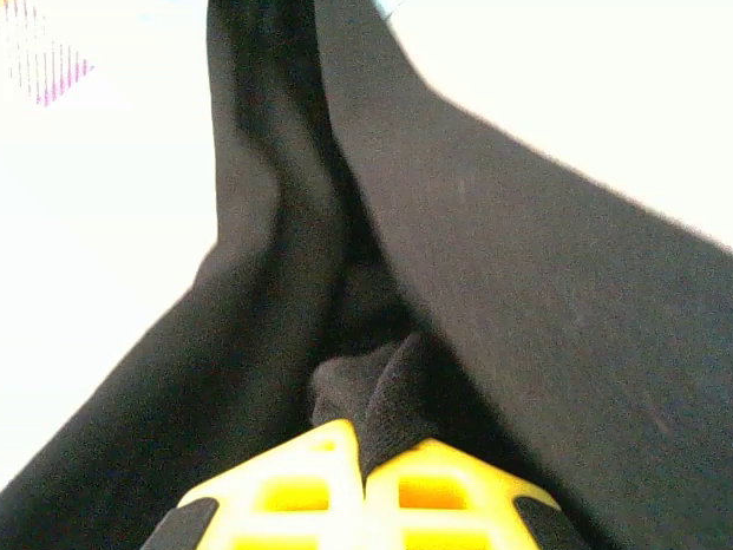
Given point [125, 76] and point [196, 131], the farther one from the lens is point [125, 76].
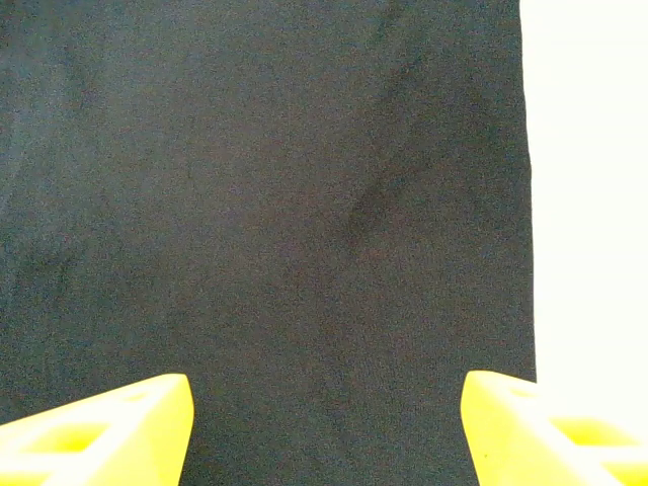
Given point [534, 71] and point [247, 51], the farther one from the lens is point [247, 51].
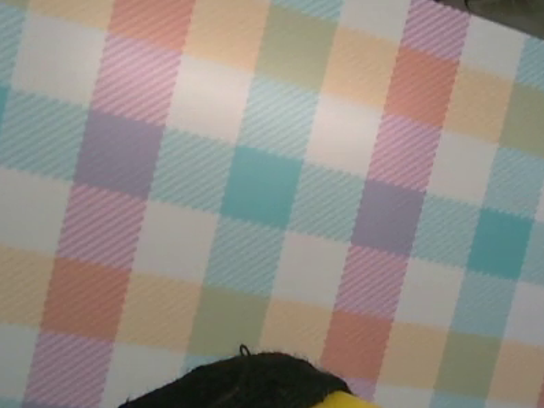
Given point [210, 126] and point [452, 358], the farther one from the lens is point [452, 358].
